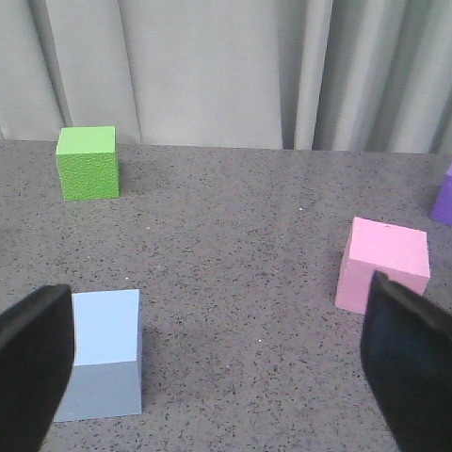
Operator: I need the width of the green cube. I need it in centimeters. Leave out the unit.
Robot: 6.2
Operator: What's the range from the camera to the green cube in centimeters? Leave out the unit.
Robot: 49.5
